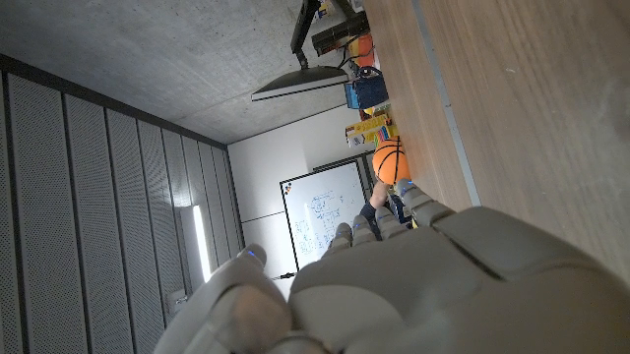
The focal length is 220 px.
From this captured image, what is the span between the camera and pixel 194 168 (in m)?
2.042

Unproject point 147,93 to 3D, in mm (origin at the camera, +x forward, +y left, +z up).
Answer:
(1513, 1171, 600)

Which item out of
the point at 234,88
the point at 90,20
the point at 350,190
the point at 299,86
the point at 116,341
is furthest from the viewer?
the point at 350,190

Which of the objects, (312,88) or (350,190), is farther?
(350,190)

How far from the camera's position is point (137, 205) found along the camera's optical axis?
4.783 ft

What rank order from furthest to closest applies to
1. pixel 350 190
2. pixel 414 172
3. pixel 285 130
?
pixel 285 130 → pixel 350 190 → pixel 414 172

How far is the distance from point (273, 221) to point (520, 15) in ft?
7.972

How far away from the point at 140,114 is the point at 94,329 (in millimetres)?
1307

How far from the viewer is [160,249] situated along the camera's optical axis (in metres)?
1.532

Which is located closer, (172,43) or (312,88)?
(312,88)

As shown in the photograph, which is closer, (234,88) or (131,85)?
(131,85)

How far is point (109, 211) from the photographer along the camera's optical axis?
1290mm

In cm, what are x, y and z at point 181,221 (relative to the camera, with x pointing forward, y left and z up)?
(176.4, 108.7, -25.2)

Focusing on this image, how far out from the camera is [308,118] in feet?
8.152

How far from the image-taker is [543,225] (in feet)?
0.516

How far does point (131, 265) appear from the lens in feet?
4.366

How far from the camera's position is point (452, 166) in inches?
11.08

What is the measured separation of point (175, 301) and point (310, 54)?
1892mm

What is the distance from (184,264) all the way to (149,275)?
0.281m

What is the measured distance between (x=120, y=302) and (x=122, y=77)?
1.220 m

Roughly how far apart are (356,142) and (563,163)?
76.8cm

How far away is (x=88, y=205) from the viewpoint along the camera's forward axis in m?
1.200

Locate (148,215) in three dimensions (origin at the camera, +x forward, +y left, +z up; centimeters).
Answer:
(151.1, 116.3, -17.8)
